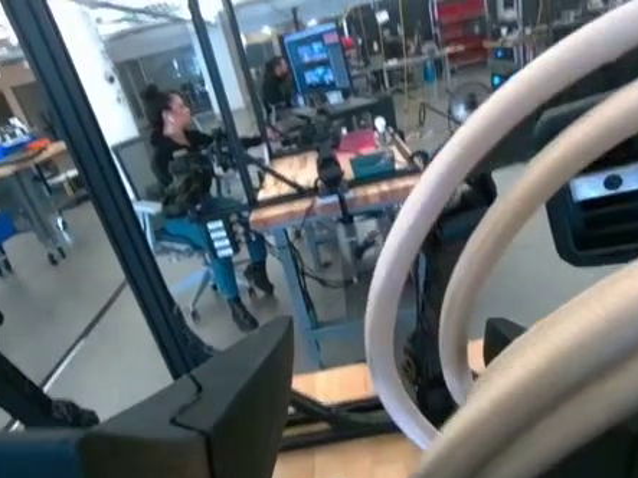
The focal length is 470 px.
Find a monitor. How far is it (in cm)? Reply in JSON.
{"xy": [314, 51], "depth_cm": 317.0}
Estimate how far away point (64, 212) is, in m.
5.214
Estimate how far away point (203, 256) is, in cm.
227.8
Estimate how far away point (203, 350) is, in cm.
69.6
